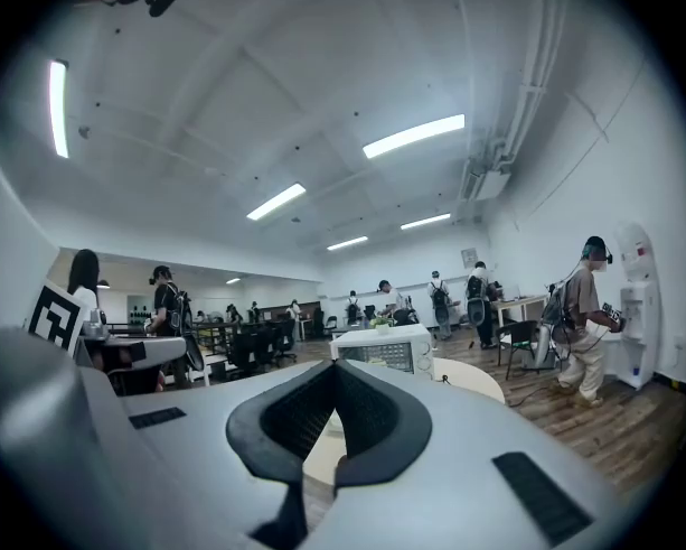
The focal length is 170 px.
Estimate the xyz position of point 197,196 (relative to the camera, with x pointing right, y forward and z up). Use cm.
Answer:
(-290.3, 257.4, 158.2)

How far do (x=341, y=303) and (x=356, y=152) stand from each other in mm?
4183

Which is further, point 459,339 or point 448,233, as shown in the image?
point 448,233

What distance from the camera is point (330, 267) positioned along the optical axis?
18.649 feet

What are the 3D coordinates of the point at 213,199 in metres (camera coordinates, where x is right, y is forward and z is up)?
(-2.704, 2.845, 1.578)

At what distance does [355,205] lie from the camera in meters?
3.775

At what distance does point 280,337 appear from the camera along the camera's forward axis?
10.323 ft

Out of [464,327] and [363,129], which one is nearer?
[363,129]

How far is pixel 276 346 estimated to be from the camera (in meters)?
3.107

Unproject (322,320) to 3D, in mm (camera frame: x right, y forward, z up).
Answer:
(-675, 5552, -1544)

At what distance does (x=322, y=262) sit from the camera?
19.124 ft

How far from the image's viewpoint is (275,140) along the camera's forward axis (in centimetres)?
203.9

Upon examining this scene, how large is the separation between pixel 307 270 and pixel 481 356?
481.3 cm

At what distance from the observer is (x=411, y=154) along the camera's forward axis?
7.867 feet

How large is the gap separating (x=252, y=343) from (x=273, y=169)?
2.899 m

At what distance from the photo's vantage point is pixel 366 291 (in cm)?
517.9

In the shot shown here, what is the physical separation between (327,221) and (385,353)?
13.408 feet

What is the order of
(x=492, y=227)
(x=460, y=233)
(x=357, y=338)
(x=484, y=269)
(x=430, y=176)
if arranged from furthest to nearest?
(x=460, y=233), (x=492, y=227), (x=430, y=176), (x=484, y=269), (x=357, y=338)

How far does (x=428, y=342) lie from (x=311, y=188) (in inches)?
135.37

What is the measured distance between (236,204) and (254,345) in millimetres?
2955

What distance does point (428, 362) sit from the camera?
57.3 centimetres

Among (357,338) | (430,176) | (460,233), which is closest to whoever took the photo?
(357,338)
